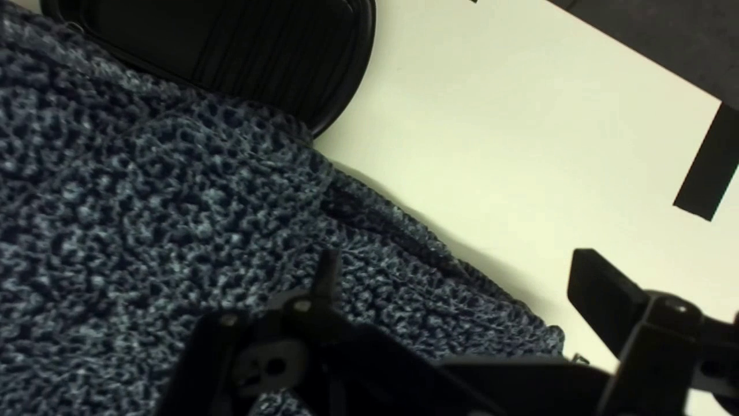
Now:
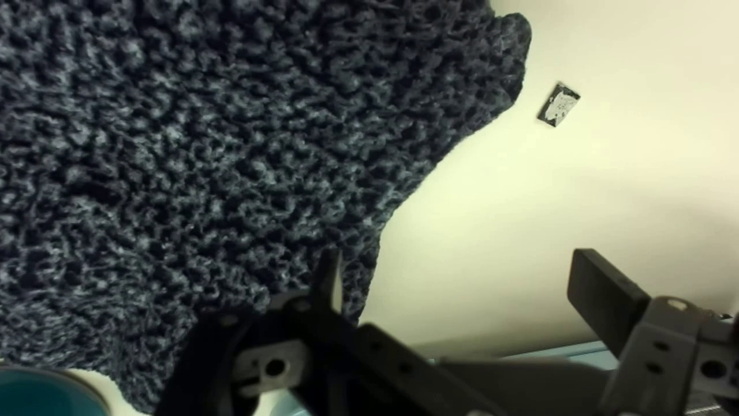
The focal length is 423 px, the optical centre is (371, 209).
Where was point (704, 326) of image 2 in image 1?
on the gripper
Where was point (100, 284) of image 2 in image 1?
out of view
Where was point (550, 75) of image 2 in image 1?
[574, 347]
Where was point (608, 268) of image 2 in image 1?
on the gripper
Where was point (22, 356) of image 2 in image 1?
out of view
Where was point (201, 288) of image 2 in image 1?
out of view
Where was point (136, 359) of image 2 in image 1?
out of view
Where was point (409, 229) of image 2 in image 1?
out of view
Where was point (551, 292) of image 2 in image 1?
out of view
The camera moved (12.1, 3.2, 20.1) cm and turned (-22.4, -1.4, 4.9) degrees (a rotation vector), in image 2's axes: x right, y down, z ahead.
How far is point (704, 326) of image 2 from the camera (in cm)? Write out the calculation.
Match in image 1: it moves with the camera, so can't triangulate
Estimated depth ≈ 10.9 cm
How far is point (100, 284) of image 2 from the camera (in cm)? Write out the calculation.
Match in image 1: out of view, so can't triangulate
Estimated depth ≈ 25.6 cm
